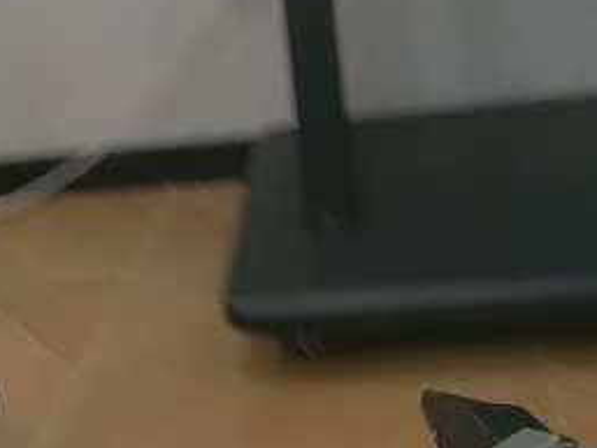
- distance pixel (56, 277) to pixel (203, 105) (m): 0.297
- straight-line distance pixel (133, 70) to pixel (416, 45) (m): 0.345
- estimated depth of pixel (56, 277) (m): 0.984
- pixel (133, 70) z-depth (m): 1.123
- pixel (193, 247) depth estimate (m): 1.013
